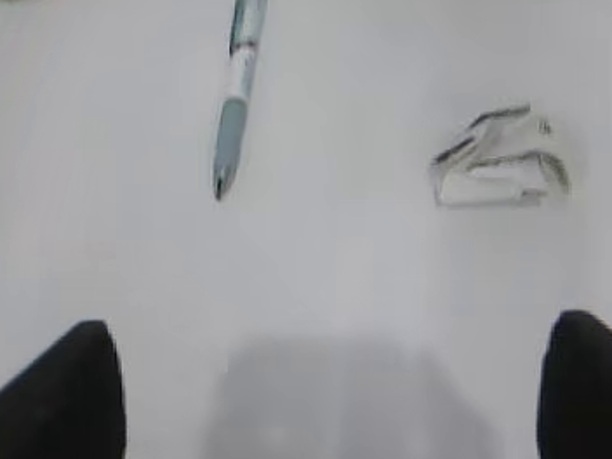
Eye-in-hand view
Q1. From this vantage point, how far off is the waste paper? Spell it out.
A1. Fifteen inches

